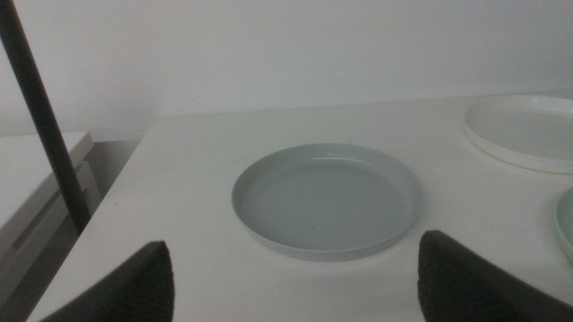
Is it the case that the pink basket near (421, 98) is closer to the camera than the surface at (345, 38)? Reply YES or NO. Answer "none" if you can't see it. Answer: none
Where in the image can you see the grey-blue bowl? Answer "none" if you can't see it. Answer: (327, 199)
What's the depth of the dark pole in this frame (cm)? Answer "none" if you can't see it. Answer: 39.7
